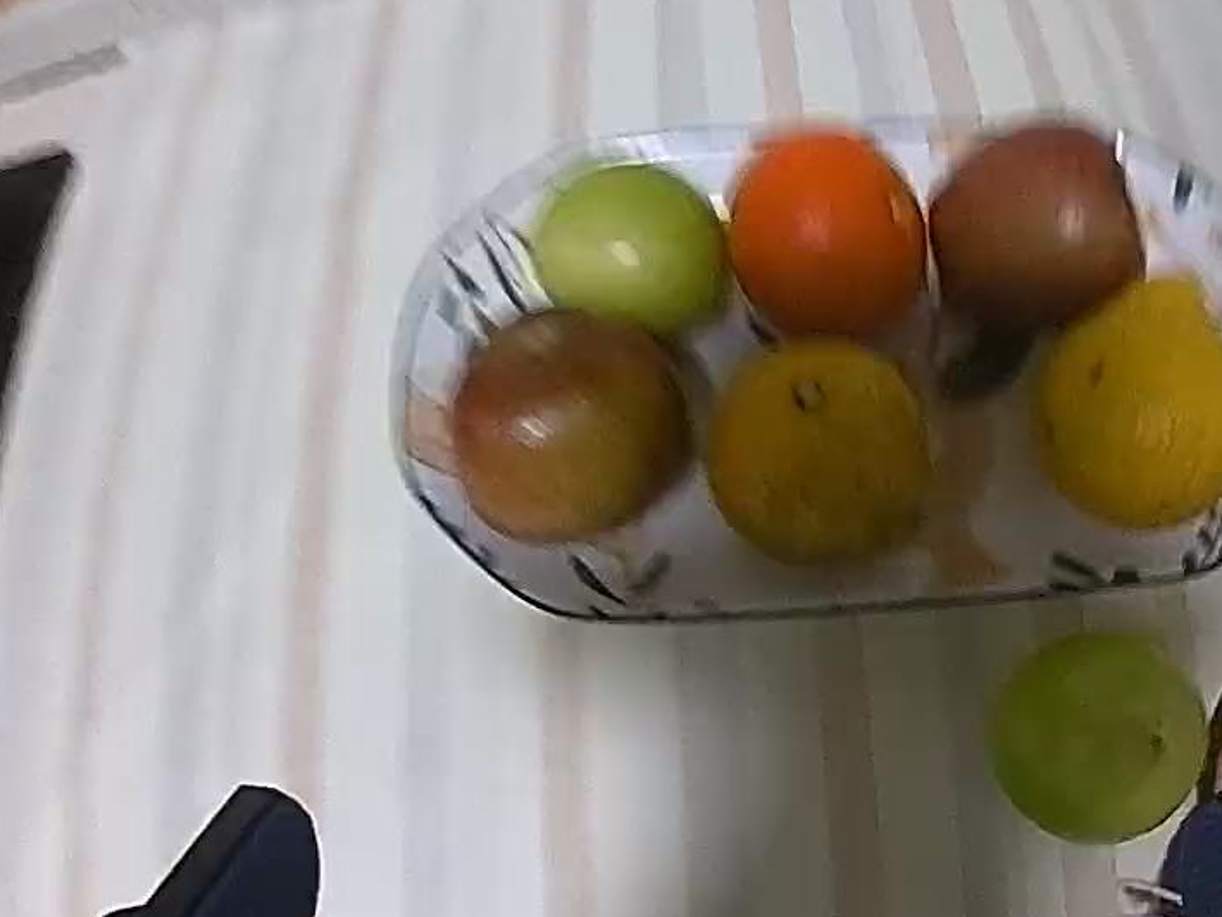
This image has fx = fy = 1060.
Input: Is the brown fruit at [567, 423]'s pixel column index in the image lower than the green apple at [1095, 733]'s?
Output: Yes
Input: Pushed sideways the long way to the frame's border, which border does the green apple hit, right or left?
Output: Left
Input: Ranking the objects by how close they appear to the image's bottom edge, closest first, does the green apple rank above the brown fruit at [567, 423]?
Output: Yes
